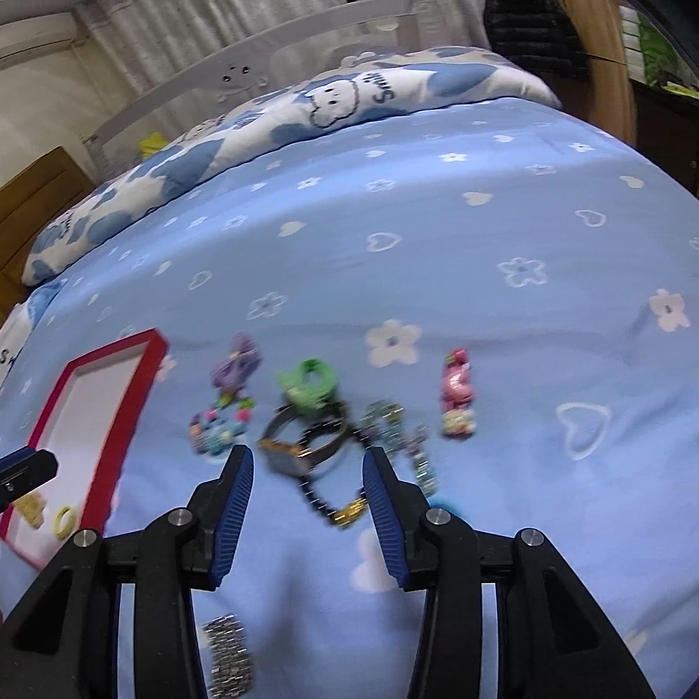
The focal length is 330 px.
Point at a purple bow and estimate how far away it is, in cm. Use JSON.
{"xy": [230, 375], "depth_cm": 26.1}
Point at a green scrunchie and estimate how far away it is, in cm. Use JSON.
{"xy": [304, 394], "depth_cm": 22.3}
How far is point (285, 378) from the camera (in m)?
0.24
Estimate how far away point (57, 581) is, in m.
0.05
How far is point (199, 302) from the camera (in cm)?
39.1
